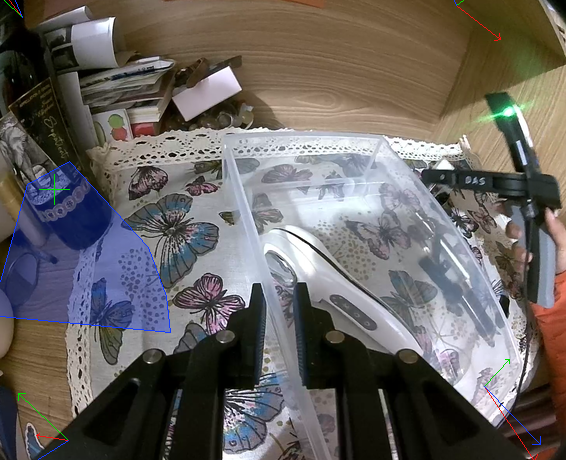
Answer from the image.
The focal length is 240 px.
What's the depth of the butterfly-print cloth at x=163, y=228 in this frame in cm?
About 19.7 centimetres.
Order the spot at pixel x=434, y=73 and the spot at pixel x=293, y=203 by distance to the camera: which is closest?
The spot at pixel x=293, y=203.
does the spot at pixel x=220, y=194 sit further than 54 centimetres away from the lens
No.
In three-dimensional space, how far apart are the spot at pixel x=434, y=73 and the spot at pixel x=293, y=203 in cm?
About 39.0 centimetres.
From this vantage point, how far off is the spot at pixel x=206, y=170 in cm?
About 24.1 centimetres.
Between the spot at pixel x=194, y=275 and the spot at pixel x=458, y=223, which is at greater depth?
The spot at pixel x=458, y=223.
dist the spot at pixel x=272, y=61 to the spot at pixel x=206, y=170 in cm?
About 18.1 centimetres.
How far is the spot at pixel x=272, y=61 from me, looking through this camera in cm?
About 26.8 centimetres.
